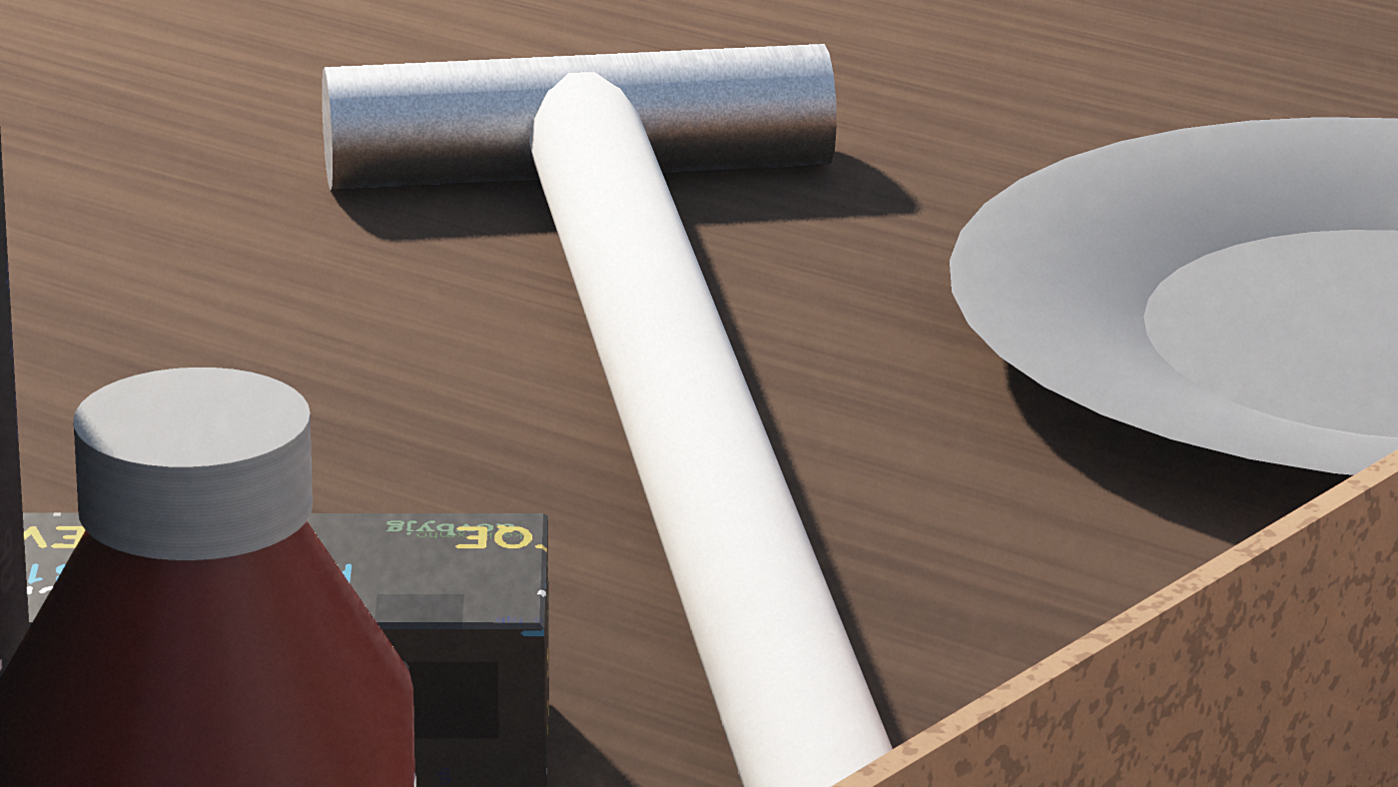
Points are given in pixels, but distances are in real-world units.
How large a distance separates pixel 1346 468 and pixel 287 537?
0.312 metres

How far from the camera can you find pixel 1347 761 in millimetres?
722

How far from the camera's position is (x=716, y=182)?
1.012 m

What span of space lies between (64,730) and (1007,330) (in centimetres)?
35.6

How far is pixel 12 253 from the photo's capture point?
0.972m

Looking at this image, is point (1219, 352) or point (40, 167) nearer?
point (1219, 352)

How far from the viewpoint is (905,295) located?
956 mm

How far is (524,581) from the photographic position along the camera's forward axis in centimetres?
75.6

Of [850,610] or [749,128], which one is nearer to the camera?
[850,610]

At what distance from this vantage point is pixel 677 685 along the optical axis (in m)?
0.801

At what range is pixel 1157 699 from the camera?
671 mm

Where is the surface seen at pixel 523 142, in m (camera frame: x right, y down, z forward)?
(-0.038, -0.054, 0.996)

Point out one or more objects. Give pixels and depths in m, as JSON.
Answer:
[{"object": "hammer", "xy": [658, 335], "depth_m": 0.875}]

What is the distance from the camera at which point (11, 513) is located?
2.045 ft

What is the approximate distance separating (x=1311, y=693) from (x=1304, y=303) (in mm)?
248

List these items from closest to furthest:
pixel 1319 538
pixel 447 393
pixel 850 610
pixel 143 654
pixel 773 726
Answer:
pixel 143 654
pixel 1319 538
pixel 773 726
pixel 850 610
pixel 447 393

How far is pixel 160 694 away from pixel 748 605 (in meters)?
0.209

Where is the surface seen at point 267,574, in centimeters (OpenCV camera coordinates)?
(-5.5, 2.3, 58.5)
